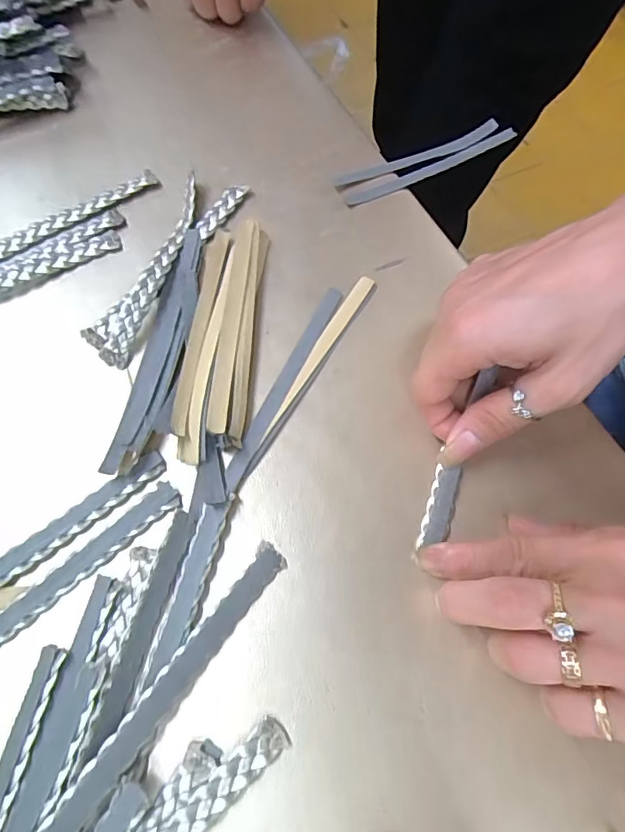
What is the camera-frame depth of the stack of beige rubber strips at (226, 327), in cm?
26.8
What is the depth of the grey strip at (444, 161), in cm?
33.0
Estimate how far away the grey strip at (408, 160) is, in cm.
33.4
